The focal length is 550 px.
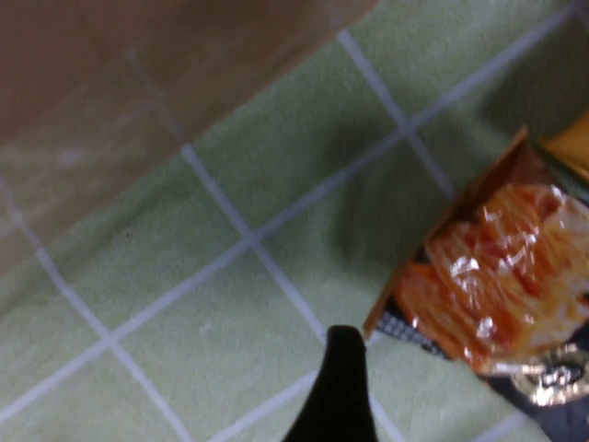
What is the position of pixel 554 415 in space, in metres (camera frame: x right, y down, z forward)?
(0.068, 0.048, 0.145)

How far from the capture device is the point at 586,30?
0.140 m

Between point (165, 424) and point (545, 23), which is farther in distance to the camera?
point (165, 424)

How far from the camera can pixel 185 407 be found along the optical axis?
0.525ft

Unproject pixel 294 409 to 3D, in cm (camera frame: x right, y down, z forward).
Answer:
(0.1, 5.1, 15.8)

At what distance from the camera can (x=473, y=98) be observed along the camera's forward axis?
0.144m

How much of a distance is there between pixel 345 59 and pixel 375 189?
35 mm

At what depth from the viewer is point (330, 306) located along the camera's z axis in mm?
154

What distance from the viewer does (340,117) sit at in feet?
0.481

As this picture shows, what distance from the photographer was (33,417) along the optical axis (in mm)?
163

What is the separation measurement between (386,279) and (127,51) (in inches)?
3.56

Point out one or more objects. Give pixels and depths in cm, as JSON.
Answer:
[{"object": "packet", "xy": [496, 296], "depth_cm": 13.1}]

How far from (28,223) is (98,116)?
3.6cm

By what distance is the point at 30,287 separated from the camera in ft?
0.515

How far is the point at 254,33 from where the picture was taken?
0.139 metres

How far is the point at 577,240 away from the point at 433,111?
47 millimetres

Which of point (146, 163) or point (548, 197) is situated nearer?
point (548, 197)
